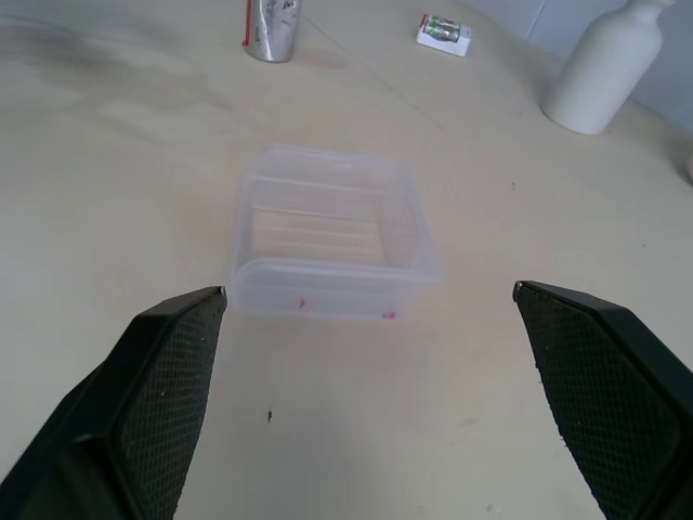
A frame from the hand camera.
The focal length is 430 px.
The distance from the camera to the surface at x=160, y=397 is seven centimetres.
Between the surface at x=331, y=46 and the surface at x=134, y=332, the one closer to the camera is the surface at x=134, y=332.
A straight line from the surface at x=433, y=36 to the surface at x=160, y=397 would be sixty-five centimetres long.
